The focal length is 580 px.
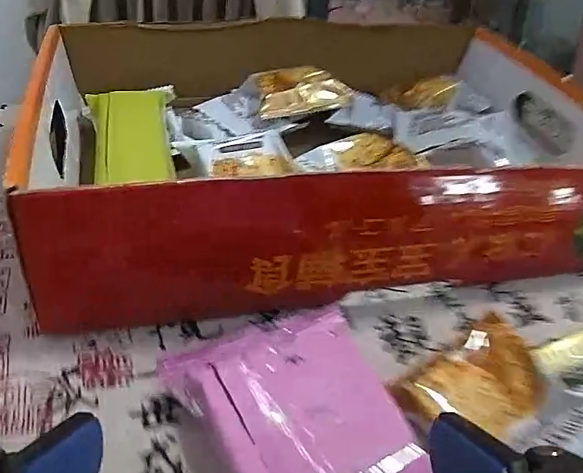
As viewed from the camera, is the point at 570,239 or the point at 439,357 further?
the point at 570,239

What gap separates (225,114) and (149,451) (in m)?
0.228

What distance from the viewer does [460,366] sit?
20.1 centimetres

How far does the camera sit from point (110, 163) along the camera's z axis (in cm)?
27.6

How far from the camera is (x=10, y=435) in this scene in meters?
0.178

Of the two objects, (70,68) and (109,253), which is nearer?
(109,253)

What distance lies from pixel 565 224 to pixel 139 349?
20.2 cm

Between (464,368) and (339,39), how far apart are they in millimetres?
278

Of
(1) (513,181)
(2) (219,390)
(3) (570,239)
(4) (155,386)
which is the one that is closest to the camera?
(2) (219,390)

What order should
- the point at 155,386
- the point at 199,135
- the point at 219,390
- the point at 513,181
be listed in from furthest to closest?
the point at 199,135 > the point at 513,181 > the point at 155,386 > the point at 219,390

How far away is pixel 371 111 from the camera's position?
373mm

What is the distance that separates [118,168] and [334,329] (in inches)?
5.37

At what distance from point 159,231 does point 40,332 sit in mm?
71

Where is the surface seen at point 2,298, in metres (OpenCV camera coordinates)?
(-0.126, 0.026, 0.232)

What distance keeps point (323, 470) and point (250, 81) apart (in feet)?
0.934

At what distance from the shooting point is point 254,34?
38.5cm

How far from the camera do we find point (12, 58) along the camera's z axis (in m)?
1.446

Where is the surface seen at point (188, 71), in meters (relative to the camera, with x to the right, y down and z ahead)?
(-0.069, -0.114, 0.384)

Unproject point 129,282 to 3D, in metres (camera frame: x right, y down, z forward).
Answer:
(-0.060, 0.017, 0.211)

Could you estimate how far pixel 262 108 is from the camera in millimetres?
347

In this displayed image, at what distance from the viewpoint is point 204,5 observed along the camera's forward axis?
1.080 meters

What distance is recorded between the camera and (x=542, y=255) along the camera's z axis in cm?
27.1

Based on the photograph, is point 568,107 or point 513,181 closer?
point 513,181
